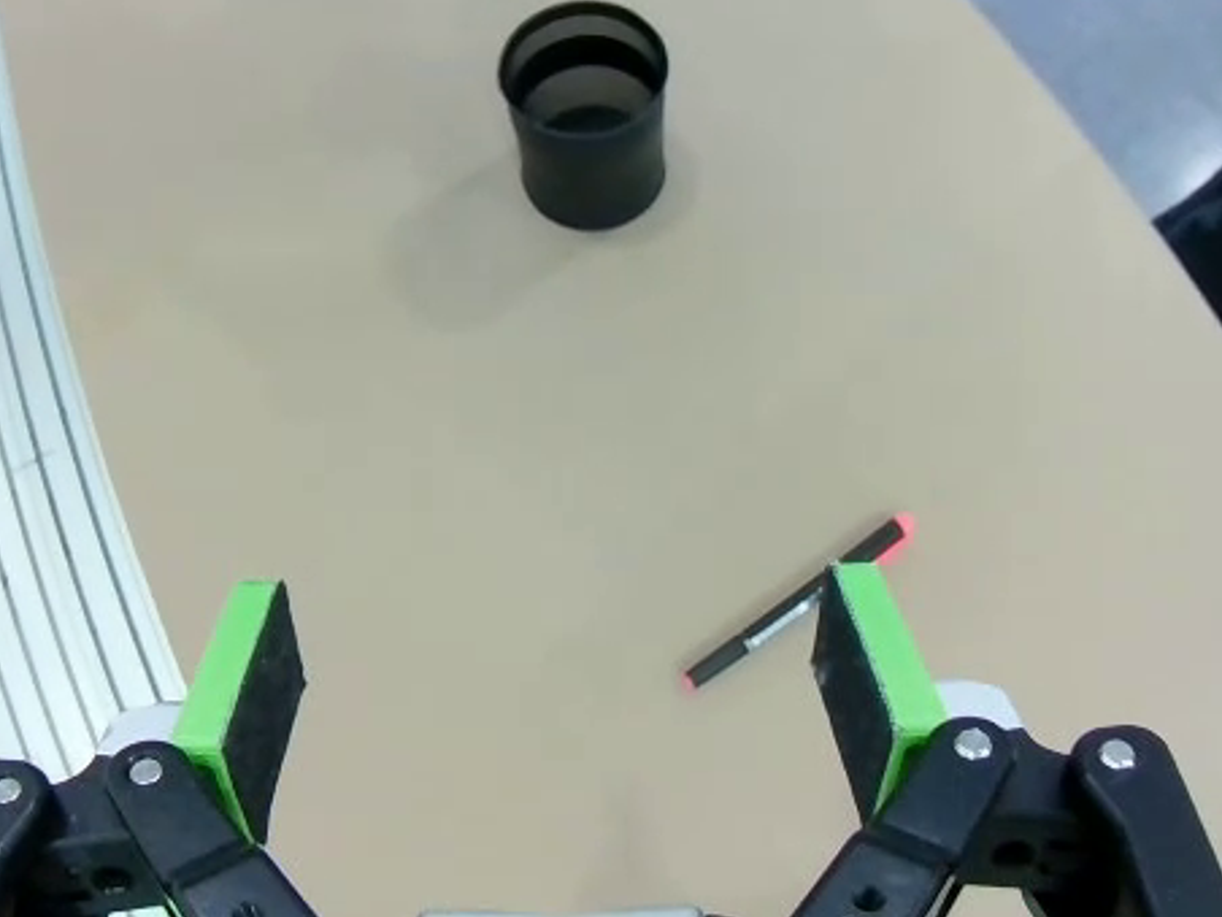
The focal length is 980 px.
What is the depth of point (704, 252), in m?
0.527
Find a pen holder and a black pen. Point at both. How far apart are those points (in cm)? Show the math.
Pen holder: pixel (585, 63), depth ≈ 51.8 cm
Black pen: pixel (777, 618), depth ≈ 44.4 cm
Offset across the image ≈ 29.4 cm
Depth offset = 51.8 - 44.4 = 7.4 cm
Total distance = √(offset across the image² + depth offset²) = √(29.4² + 7.4²) = 30.3 cm
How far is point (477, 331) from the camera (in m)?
0.523
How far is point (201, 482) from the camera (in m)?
0.506
